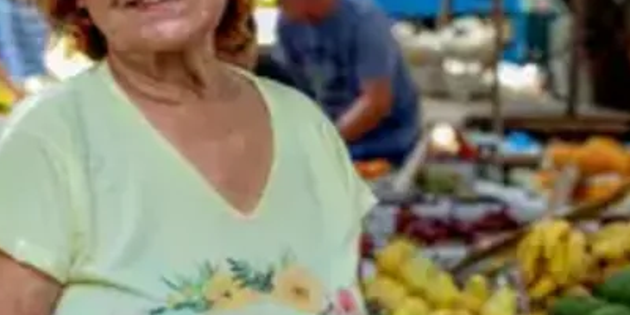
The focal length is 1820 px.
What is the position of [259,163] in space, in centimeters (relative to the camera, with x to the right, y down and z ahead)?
(-7, 1, 227)

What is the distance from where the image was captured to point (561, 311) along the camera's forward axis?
563 centimetres

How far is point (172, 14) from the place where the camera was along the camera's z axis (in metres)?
2.22

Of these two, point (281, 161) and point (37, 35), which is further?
point (37, 35)

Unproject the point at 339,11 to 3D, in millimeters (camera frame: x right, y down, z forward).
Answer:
(105, -619, 7767)

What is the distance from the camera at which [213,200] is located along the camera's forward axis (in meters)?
2.18

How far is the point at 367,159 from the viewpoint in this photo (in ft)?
26.3

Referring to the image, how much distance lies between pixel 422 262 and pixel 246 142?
12.7 ft

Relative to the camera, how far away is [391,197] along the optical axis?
7.39 meters

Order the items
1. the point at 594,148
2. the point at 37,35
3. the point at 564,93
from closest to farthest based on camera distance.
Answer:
1. the point at 594,148
2. the point at 37,35
3. the point at 564,93

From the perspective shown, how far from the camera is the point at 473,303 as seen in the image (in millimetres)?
5622

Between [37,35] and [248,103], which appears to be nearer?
[248,103]

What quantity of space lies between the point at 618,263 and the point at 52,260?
13.8ft

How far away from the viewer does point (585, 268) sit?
6.05 meters

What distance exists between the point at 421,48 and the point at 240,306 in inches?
724

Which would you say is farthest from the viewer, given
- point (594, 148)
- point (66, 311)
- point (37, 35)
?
point (37, 35)

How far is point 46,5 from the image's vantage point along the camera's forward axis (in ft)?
7.71

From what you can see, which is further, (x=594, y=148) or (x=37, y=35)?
(x=37, y=35)

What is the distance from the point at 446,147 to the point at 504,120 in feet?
10.8

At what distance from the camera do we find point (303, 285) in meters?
2.21

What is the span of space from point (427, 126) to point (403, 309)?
16.0 feet

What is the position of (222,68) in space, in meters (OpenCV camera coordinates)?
(-0.12, -0.11, 2.36)

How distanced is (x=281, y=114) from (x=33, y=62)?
449 inches
